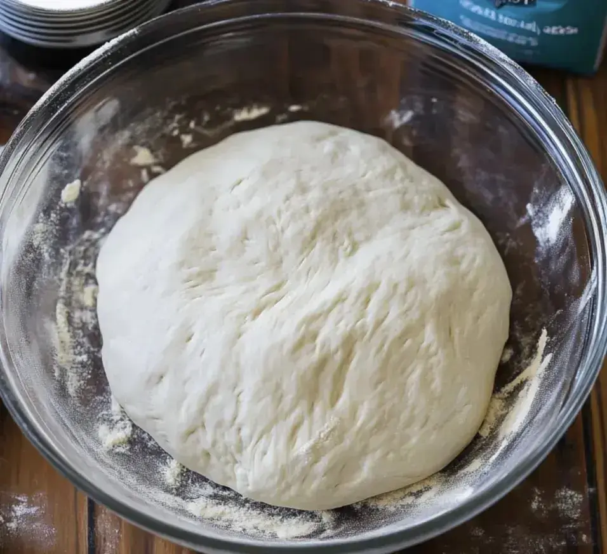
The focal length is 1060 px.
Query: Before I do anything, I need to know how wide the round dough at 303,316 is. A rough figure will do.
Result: 19 cm
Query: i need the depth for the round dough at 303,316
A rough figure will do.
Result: 48 cm
